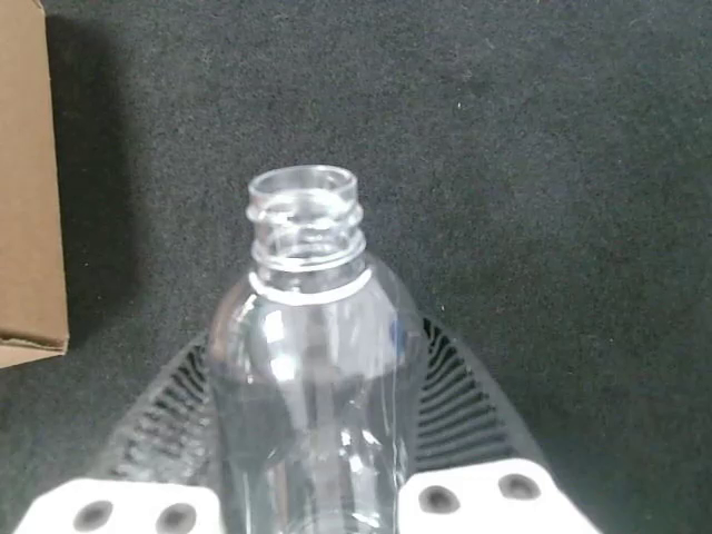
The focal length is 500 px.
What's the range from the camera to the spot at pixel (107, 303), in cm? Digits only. 18.0
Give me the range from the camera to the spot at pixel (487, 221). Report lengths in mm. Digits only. 177
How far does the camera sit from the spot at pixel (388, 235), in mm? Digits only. 178
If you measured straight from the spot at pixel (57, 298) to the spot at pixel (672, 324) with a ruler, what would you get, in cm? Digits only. 20.4
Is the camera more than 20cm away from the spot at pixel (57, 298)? no
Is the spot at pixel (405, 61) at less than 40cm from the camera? yes
